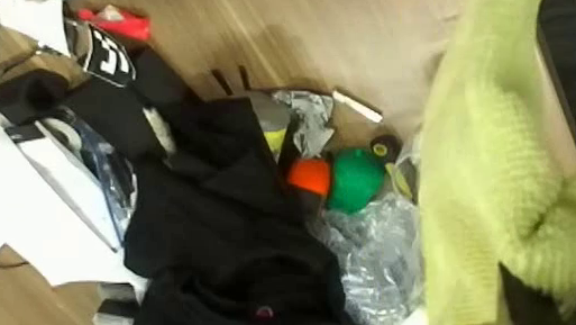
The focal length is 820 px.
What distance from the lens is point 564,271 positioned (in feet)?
0.466

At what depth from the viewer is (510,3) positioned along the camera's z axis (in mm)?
165

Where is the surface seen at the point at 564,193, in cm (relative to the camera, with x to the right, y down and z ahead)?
(5.3, 0.6, 15.2)

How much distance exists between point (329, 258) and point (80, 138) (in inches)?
13.63

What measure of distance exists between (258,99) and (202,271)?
0.202 meters

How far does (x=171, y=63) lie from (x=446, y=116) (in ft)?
2.607

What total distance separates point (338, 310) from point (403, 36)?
0.334 meters

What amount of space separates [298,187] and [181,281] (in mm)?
170

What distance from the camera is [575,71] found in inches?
60.92

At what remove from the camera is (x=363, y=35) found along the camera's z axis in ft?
2.739

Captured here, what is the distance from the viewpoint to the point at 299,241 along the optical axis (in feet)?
2.935

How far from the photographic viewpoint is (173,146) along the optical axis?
992 mm

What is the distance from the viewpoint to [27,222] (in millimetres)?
1200

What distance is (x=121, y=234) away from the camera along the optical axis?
106.6cm

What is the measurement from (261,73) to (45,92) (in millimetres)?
271

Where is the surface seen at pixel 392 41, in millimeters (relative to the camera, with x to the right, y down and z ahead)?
(106, -122, 828)

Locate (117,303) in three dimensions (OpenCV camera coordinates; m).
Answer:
(-0.243, 0.205, 1.234)

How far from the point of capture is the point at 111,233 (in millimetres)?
1123
